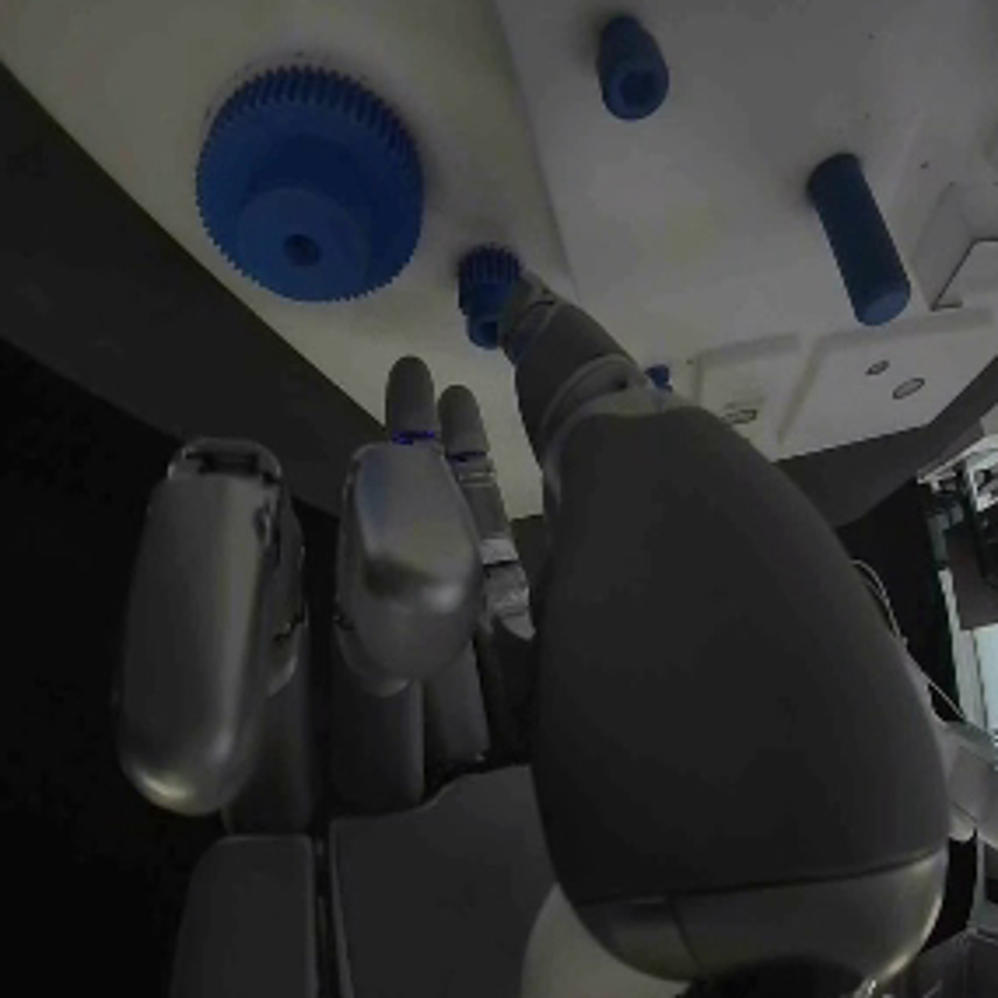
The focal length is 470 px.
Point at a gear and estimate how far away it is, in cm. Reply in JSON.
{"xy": [302, 173], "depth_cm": 8.8}
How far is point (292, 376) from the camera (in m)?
0.183
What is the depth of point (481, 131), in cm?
10.7
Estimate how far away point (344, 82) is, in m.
0.086
